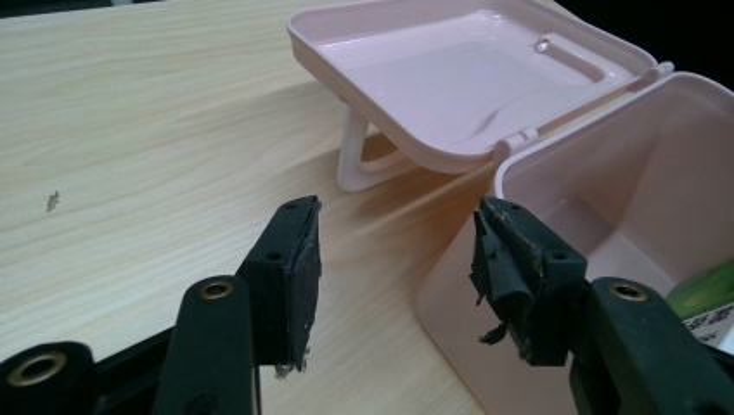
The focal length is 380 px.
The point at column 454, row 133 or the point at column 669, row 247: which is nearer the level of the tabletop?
The point at column 669, row 247
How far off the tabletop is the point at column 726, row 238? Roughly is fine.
About 56 mm
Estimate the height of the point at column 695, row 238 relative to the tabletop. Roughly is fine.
About 42 mm
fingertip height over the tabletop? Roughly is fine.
About 136 mm
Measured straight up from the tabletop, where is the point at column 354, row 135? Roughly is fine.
About 73 mm
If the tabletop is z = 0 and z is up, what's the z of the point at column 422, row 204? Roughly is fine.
About 0 mm
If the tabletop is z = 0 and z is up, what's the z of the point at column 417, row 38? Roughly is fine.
About 82 mm
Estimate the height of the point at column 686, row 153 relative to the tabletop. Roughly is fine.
About 85 mm
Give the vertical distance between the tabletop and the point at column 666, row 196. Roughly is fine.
About 53 mm
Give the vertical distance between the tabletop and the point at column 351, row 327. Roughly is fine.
About 0 mm
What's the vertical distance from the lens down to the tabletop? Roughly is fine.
About 229 mm
